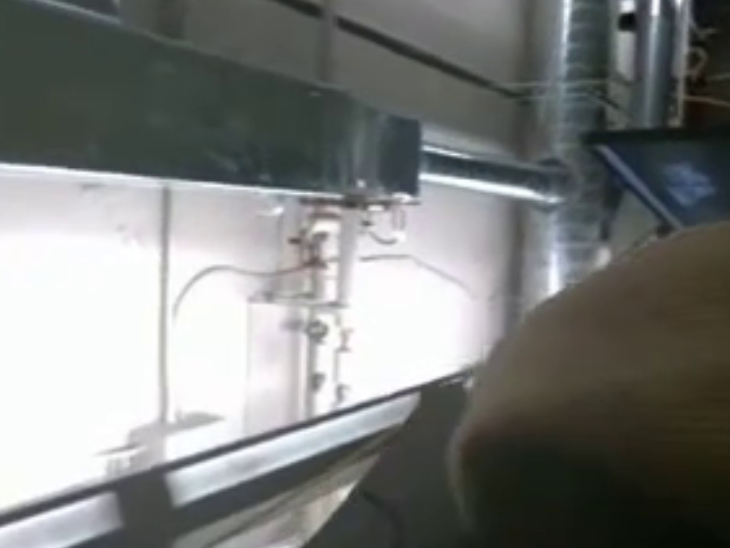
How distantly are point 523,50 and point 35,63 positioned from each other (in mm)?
3696

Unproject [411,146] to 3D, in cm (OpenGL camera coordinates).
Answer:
(18.8, 49.9, -331.7)

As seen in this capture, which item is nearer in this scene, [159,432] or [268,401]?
[159,432]

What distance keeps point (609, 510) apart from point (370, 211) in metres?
3.420

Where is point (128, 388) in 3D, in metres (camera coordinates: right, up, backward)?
(-0.717, -0.349, -2.588)

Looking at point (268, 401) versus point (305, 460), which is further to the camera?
point (268, 401)

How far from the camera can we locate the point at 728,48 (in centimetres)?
619.8

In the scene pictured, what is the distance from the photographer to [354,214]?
11.217ft

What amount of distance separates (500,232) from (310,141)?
217.4 cm

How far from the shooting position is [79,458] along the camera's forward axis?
2.442 metres

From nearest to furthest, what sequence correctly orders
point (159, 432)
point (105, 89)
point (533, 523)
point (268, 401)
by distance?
point (533, 523) → point (105, 89) → point (159, 432) → point (268, 401)

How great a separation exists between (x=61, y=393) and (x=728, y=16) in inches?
225.63

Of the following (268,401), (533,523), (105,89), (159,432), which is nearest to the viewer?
(533,523)

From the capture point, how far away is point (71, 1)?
189.3 cm

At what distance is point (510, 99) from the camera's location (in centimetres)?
481.8

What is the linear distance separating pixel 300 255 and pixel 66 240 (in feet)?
3.456

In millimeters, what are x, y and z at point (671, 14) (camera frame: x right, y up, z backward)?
(1953, 1649, -5281)

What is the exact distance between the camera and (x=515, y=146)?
4.917 meters

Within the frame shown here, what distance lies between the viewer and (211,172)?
2.295m

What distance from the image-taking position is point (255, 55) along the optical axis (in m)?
3.064

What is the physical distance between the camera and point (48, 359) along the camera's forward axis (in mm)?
2340

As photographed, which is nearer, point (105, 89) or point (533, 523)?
point (533, 523)

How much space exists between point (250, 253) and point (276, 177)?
0.538 metres
